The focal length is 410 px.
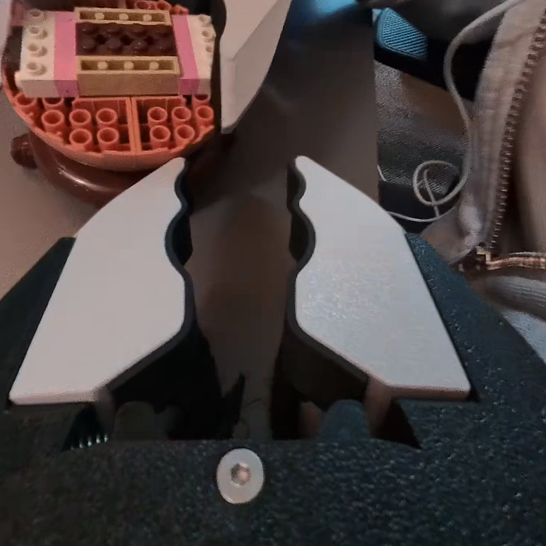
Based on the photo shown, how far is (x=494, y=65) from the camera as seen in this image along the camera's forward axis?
184mm

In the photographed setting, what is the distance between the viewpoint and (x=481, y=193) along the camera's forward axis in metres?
0.203

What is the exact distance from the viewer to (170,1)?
163 millimetres

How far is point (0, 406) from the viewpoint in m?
0.064

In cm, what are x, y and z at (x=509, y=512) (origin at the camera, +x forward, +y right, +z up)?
(5.6, 2.6, -2.5)

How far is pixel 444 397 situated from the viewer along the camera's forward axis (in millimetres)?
69

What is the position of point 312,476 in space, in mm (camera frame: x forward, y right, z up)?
(56, 4, -23)

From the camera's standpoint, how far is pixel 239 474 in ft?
0.193

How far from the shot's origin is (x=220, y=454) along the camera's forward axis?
5.7 cm

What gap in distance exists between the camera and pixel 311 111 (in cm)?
21.6

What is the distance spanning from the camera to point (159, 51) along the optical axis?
0.408ft

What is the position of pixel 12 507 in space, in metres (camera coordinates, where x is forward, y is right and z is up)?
(0.052, -0.031, -0.026)
